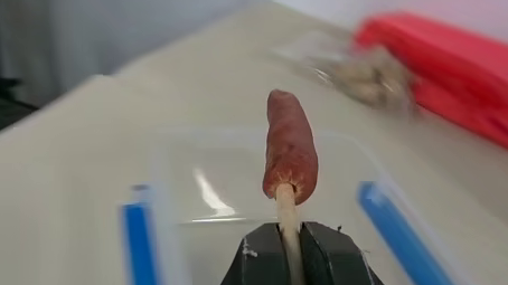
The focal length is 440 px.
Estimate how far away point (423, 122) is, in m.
0.47
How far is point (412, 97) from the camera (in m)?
0.50
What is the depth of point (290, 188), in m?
0.12
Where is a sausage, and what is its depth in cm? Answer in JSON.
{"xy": [292, 162], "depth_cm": 12.0}
